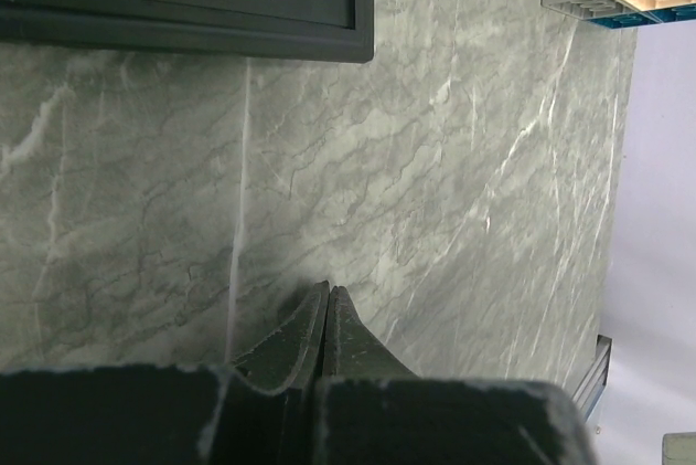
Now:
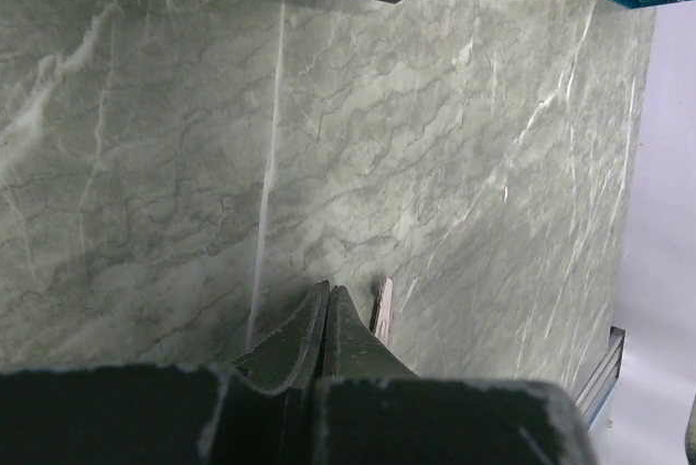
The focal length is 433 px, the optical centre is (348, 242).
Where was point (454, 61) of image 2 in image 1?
[432, 100]
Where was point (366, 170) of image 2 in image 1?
[342, 220]
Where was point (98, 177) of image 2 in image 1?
[54, 264]
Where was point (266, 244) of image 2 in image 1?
[237, 307]
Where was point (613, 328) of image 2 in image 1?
[600, 337]
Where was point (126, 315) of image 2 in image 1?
hidden
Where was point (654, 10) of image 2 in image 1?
[635, 28]
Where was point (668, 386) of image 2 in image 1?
[655, 393]
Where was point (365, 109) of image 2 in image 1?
[339, 160]
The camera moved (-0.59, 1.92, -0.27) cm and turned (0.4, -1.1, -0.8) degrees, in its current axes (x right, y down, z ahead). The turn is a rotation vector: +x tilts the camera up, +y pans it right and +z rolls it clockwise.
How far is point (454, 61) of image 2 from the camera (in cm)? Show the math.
Same point in image 1: (432, 100)
Lens distortion: small
Corrected for the turn = (432, 100) rotated by (-0.4, 1.1, 0.8) degrees = (442, 104)
Parallax in y = 104 − 61 = 43 px
Pixels from centre = 104 − 242 = -138 px
Depth = (focal length × move down − pixels from centre × move ahead) ÷ parallax = (433 × 1.92 − (-138) × (-0.27)) ÷ 43 = (831.36 − 37.26) ÷ 43 = 794.1 ÷ 43 = 18.5 cm
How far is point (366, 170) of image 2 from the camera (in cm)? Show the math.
Same point in image 1: (342, 220)
Lens distortion: small
Corrected for the turn = (342, 220) rotated by (-0.4, 1.1, 0.8) degrees = (351, 223)
Parallax in y = 223 − 170 = 53 px
Pixels from centre = 223 − 242 = -19 px
Depth = (focal length × move down − pixels from centre × move ahead) ÷ parallax = (433 × 1.92 − (-19) × (-0.27)) ÷ 53 = (831.36 − 5.13) ÷ 53 = 826.23 ÷ 53 = 15.6 cm
